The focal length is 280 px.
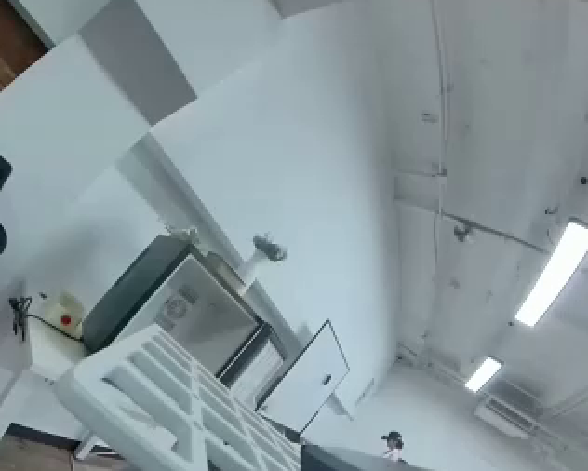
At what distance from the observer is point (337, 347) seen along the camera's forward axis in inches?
89.76

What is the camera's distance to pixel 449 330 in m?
3.565

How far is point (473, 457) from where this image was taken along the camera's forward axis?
306.8 centimetres

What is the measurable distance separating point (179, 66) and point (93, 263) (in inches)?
31.05

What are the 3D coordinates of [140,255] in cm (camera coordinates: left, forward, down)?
(55.2, 93.0, 5.4)

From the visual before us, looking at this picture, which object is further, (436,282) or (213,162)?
(436,282)

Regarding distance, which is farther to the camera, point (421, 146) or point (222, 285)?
point (421, 146)

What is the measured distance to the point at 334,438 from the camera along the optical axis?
12.792 ft

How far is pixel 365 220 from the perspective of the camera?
2.315 metres

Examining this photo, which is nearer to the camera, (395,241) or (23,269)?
(23,269)

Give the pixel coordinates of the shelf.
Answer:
(200, 403)

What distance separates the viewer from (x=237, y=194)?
1308mm

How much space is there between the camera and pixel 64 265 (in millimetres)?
873

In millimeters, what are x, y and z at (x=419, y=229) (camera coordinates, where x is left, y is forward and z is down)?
(-1209, 2701, -88)

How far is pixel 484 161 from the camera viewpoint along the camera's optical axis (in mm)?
1960

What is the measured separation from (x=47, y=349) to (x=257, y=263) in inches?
31.63

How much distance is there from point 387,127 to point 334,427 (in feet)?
13.680

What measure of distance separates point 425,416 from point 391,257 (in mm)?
2989
